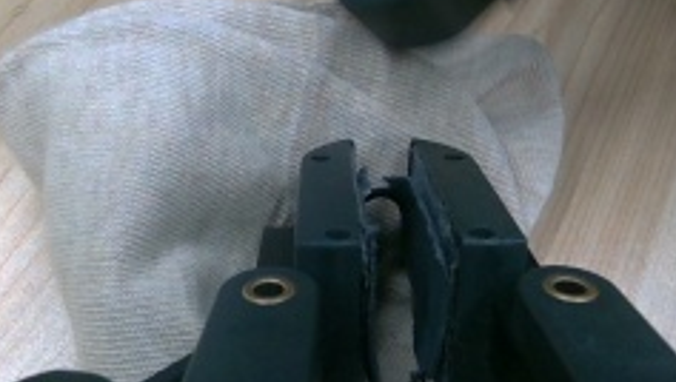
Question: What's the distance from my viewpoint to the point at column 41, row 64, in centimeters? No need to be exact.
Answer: 9 cm

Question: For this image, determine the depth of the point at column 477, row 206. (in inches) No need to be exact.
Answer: 3 in

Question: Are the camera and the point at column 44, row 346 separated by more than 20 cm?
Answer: no

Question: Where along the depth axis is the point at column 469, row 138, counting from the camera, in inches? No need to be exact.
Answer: 4 in

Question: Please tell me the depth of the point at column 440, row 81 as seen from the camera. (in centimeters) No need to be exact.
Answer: 11 cm

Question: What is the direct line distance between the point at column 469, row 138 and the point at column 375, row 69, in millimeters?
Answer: 20 mm

